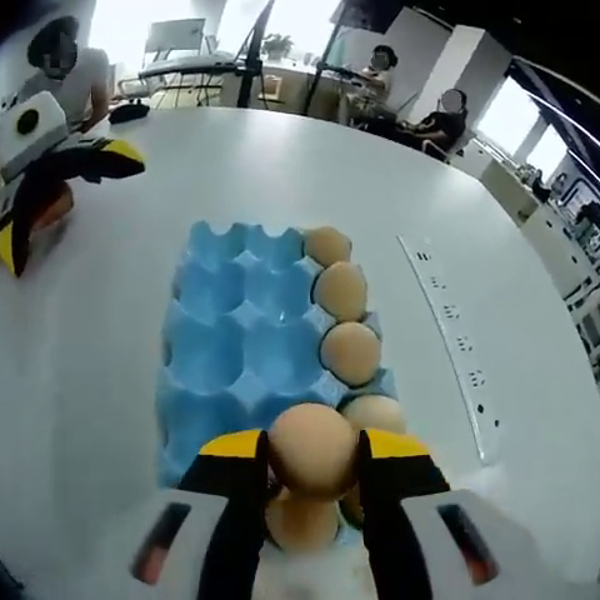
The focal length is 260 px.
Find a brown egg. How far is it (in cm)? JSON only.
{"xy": [341, 288], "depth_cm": 18.6}
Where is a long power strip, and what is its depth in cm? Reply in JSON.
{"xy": [453, 318], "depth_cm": 27.7}
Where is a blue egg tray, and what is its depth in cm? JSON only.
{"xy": [244, 328], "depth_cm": 15.9}
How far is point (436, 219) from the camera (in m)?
0.407
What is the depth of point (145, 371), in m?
0.155
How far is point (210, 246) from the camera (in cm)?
20.3
